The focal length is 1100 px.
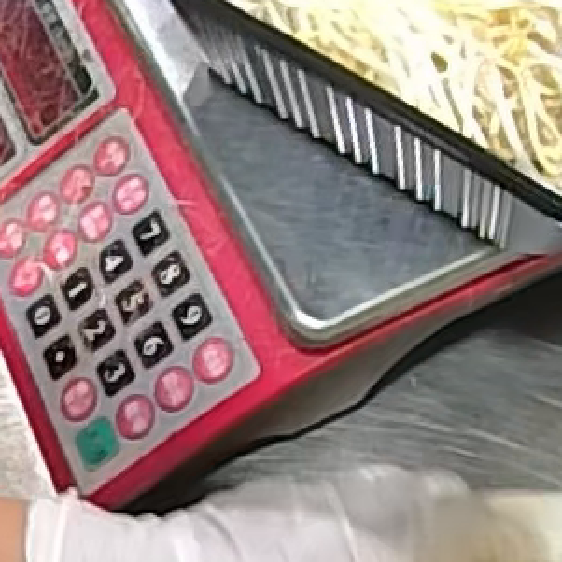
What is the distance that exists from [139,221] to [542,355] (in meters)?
0.17

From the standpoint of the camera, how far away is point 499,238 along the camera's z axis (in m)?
0.33

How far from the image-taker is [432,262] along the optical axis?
0.33 meters

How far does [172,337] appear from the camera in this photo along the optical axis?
0.37 metres

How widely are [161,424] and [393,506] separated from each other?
8.7cm

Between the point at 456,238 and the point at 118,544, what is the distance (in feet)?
0.44

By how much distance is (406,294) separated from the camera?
332 millimetres

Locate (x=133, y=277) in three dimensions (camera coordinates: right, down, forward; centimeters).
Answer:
(-5.1, -0.1, 38.5)

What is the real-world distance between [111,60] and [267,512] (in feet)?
0.61

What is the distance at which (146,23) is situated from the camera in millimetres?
380

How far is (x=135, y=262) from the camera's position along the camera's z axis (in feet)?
1.27

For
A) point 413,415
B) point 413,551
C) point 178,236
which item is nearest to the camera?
point 413,551

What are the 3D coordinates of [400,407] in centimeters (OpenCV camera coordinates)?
(4.6, 4.9, 42.3)

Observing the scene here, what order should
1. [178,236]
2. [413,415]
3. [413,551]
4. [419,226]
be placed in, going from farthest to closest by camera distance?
[413,415], [178,236], [419,226], [413,551]

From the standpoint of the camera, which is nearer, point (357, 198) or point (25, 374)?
point (357, 198)

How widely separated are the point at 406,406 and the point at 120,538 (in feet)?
0.49

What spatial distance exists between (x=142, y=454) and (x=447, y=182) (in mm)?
134

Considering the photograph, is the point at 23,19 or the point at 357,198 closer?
the point at 357,198

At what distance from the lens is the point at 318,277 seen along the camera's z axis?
0.33 m

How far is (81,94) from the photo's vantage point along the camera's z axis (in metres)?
0.42

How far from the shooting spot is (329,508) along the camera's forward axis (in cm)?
31.6

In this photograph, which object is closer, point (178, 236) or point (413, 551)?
point (413, 551)

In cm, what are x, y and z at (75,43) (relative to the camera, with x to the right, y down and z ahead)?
(-7.8, -9.0, 42.2)
